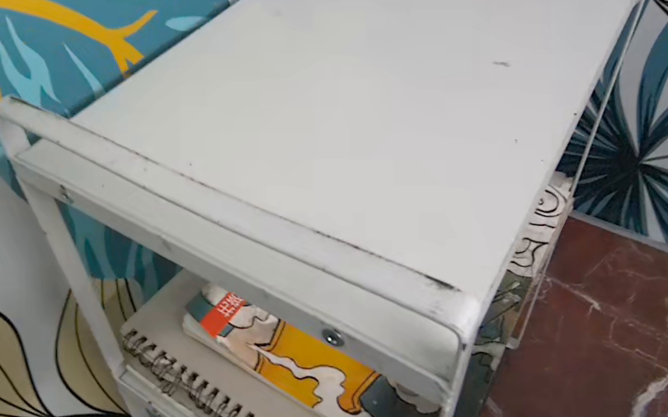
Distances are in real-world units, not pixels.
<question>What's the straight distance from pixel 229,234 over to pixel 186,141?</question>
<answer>0.063 m.</answer>
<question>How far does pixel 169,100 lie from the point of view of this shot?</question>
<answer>0.261 m.</answer>
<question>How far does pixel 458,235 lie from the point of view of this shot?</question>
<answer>0.199 m.</answer>
